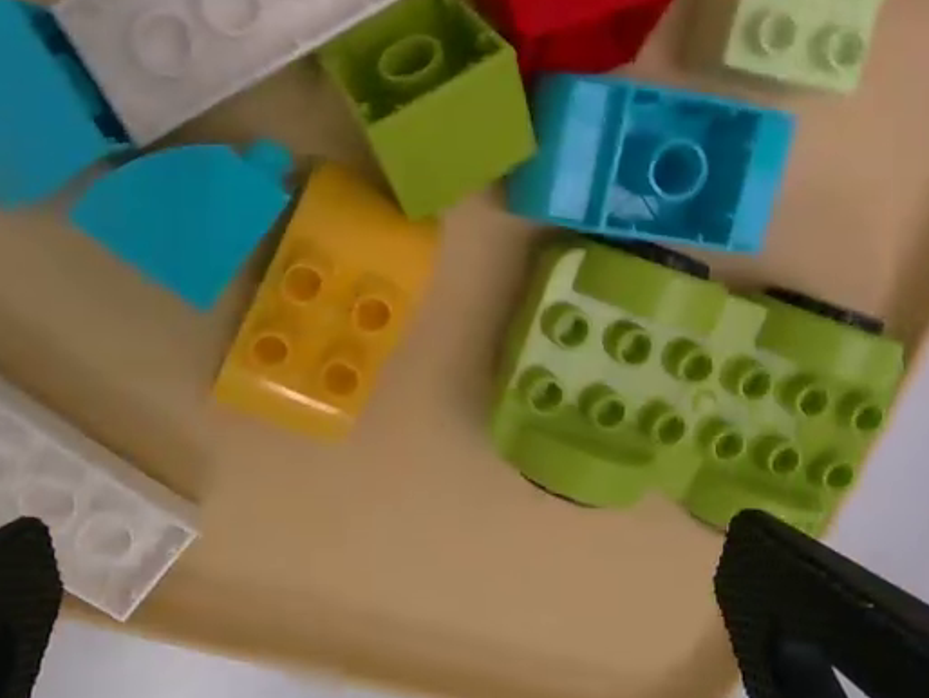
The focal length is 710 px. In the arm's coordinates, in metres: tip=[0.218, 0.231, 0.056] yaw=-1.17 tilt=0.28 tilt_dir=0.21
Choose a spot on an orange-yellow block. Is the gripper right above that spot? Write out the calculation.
Orange-yellow block: pixel (346, 281)
Where the gripper would land: (374, 401)
Gap right in the picture: about -0.006 m
Gap up in the picture: about 0.027 m
Picture right, in the arm's axes = (cos(yaw), sin(yaw)) = (cos(-1.17), sin(-1.17)) = (0.390, -0.921)
Picture up, in the arm's axes = (-sin(yaw), cos(yaw)) = (0.921, 0.390)
Move = gap right * picture right + gap up * picture up = -0.006 * (0.390, -0.921) + 0.027 * (0.921, 0.390) = (0.023, 0.016) m
Goal = tip + move = (0.218, 0.231) + (0.023, 0.016) = (0.241, 0.247) m
Length of the move = sqrt(0.023^2 + 0.016^2) = 0.028 m
Lined up (within 0.02 m)? 0.028 >= 0.02, so no
